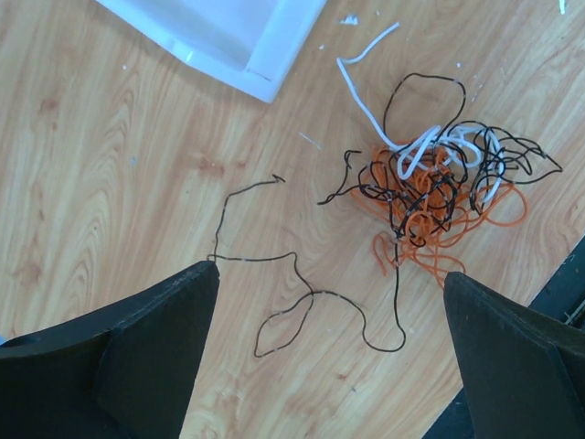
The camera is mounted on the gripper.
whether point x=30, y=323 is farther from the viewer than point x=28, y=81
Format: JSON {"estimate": true}
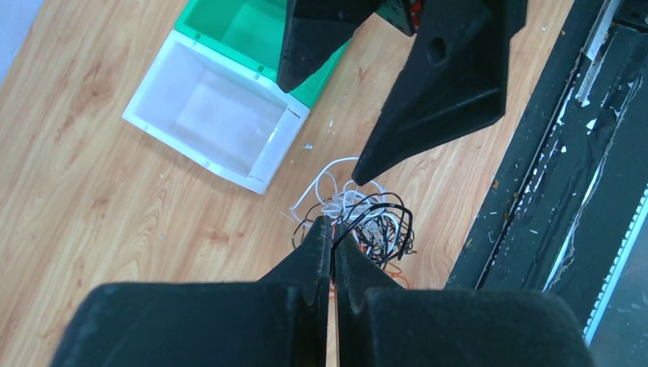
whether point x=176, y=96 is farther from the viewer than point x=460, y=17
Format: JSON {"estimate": true}
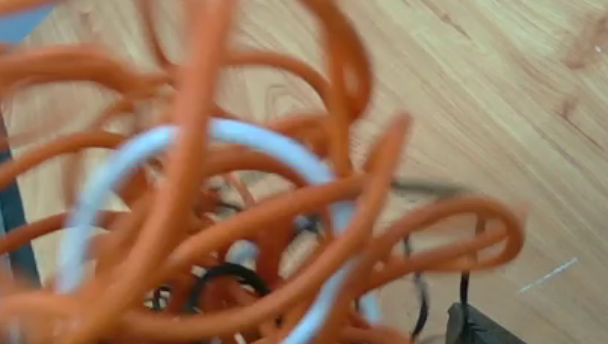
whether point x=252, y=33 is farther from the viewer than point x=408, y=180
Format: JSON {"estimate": true}
